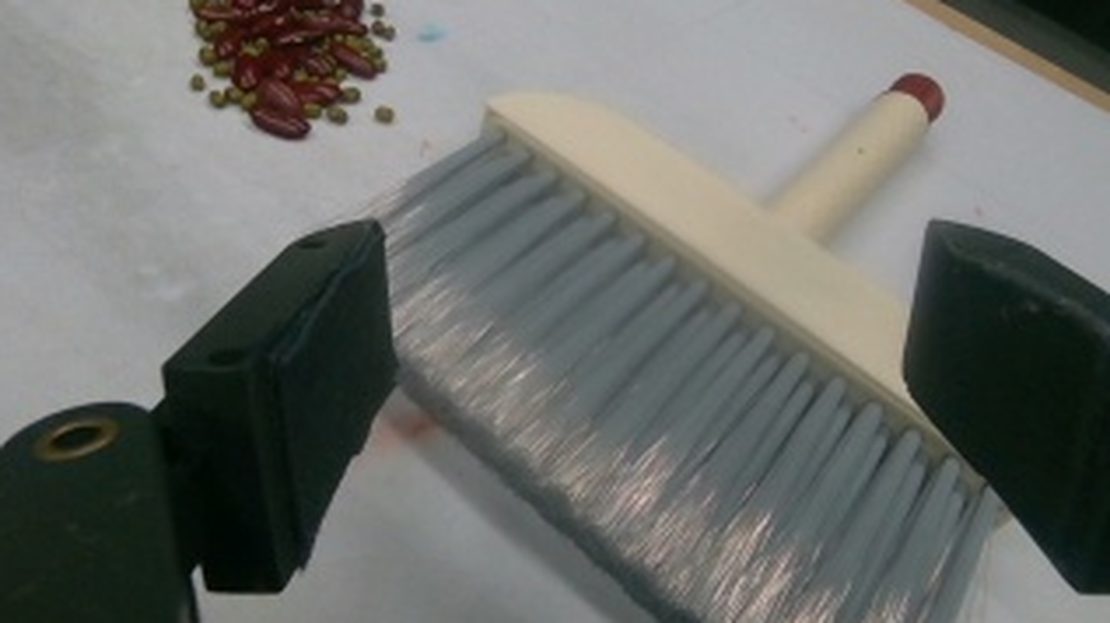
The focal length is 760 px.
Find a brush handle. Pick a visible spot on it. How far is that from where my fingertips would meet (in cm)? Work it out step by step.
Where the fingertips would meet: at (650, 289), depth ≈ 11.2 cm
Brush handle: at (877, 141), depth ≈ 25.2 cm
Forward = object depth - fingertip depth = 25.2 - 11.2 = 14.0 cm
Right of the fingertips ≈ 8.6 cm
Down from the fingertips ≈ -4.1 cm
Total distance = √(forward² + right² + down²) = √(14.0² + 8.6² + (-4.1)²) = 16.9 cm
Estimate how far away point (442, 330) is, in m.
0.173
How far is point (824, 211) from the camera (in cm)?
22.7
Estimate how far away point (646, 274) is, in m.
0.184
